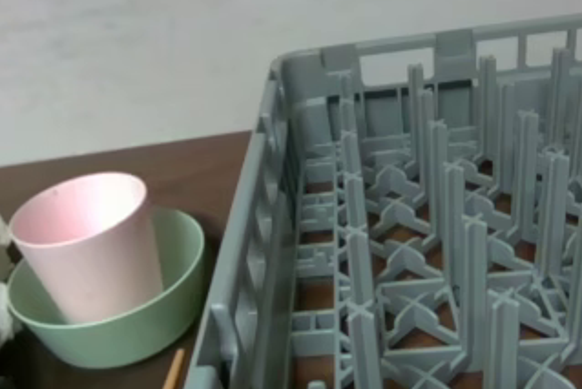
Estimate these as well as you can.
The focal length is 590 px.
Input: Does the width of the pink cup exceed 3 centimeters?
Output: Yes
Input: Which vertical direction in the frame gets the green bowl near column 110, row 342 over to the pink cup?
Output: Up
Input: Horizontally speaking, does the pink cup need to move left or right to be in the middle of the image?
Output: Right
